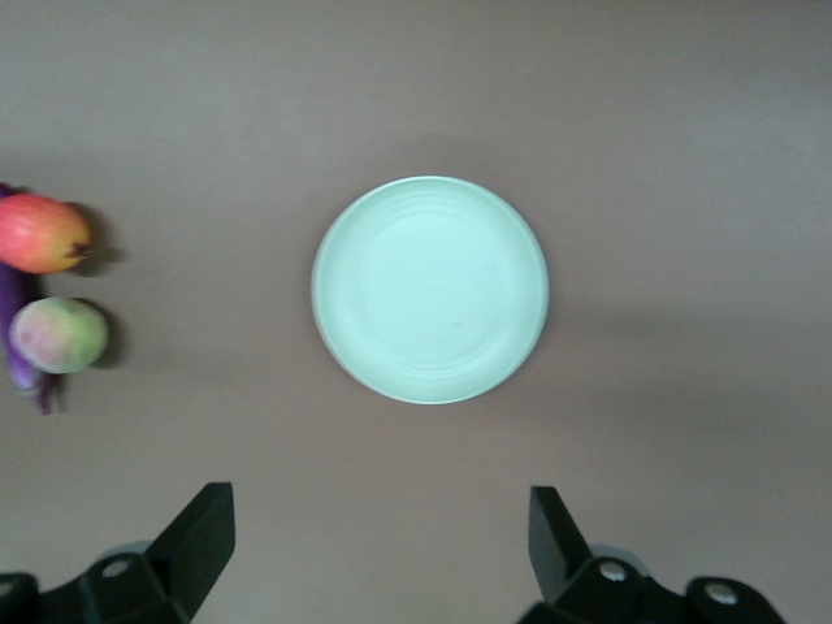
Q: Can you tell how far the green plate is from the camera (centimetres)?
A: 51.1
Q: Is the green plate small enough across to fit a 10 centimetres opening? Yes or no?
A: no
Q: Please report the distance between the lens and the eggplant. I need it in centimetres.
A: 52.1
